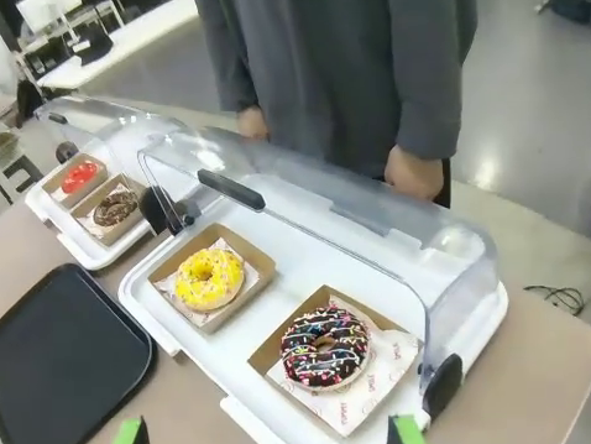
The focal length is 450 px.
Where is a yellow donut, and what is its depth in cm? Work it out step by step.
Pixel: (209, 278)
Edge pixels: (185, 303), (234, 254)
Apparent size = sqrt((234 - 185)^2 + (303 - 254)^2) = 69 px
Real size: about 9.0 cm
Depth = focal length * real size / apparent size = 450 * 9.0 / 69 = 58.7 cm
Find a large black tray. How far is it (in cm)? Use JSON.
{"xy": [67, 356], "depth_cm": 61.8}
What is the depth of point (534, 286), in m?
1.298
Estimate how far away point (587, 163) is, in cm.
153.7
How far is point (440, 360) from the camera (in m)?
0.396
